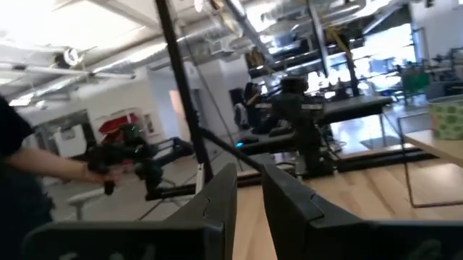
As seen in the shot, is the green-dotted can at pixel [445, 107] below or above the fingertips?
above
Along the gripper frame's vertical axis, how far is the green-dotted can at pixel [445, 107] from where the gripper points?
3.1 cm down
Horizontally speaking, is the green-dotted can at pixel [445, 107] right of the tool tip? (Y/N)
Y
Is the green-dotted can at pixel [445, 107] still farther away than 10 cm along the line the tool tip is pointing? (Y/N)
Y
